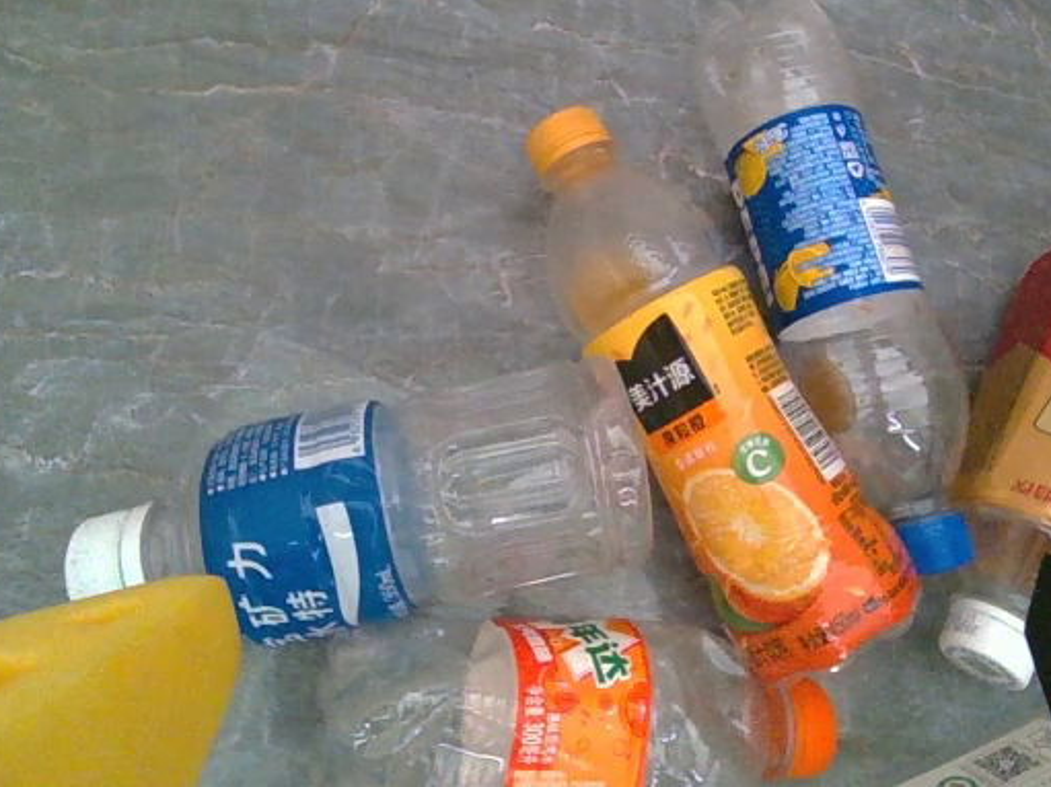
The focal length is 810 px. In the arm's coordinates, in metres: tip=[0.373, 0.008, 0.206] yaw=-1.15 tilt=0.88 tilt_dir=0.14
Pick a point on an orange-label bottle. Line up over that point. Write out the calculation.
Orange-label bottle: at (743, 459)
Where the gripper would land: (469, 613)
Error right in the picture: about 0.080 m
Error up in the picture: about 0.044 m
Picture right, in the arm's axes = (cos(yaw), sin(yaw)) = (cos(-1.15), sin(-1.15)) = (0.408, -0.913)
Picture up, in the arm's axes = (-sin(yaw), cos(yaw)) = (0.913, 0.408)
Move = error right * picture right + error up * picture up = 0.080 * (0.408, -0.913) + 0.044 * (0.913, 0.408) = (0.073, -0.055) m
Target = tip + move = (0.373, 0.008) + (0.073, -0.055) = (0.446, -0.047) m
Length of the move = sqrt(0.073^2 + (-0.055)^2) = 0.091 m
Already lined up (within 0.02 m)? 0.091 >= 0.02, so no
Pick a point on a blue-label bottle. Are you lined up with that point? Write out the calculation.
Blue-label bottle: at (311, 520)
Where the gripper would land: (469, 613)
Error right in the picture: about -0.044 m
Error up in the picture: about 0.022 m
Picture right, in the arm's axes = (cos(yaw), sin(yaw)) = (cos(-1.15), sin(-1.15)) = (0.408, -0.913)
Picture up, in the arm's axes = (-sin(yaw), cos(yaw)) = (0.913, 0.408)
Move = error right * picture right + error up * picture up = -0.044 * (0.408, -0.913) + 0.022 * (0.913, 0.408) = (0.002, 0.049) m
Target = tip + move = (0.373, 0.008) + (0.002, 0.049) = (0.375, 0.057) m
Length of the move = sqrt(0.002^2 + 0.049^2) = 0.049 m
Lined up (within 0.02 m)? 0.049 >= 0.02, so no
